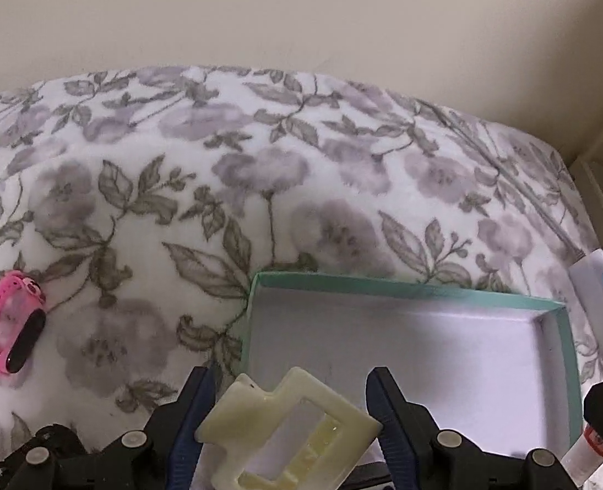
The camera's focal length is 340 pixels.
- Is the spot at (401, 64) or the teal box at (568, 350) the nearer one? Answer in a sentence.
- Of the spot at (401, 64) and the teal box at (568, 350), the one in front from the camera's view is the teal box at (568, 350).
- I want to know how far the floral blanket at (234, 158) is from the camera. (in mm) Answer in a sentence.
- The floral blanket at (234, 158) appears at a camera distance of 251 mm.
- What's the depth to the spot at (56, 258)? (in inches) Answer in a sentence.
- The spot at (56, 258) appears at a camera distance of 7 in.
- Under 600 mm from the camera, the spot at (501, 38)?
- yep
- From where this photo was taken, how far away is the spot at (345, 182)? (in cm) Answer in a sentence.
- The range from the camera to the spot at (345, 182) is 25 cm.
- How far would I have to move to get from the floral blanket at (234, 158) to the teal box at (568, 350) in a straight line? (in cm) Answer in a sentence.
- The floral blanket at (234, 158) and the teal box at (568, 350) are 29 cm apart.
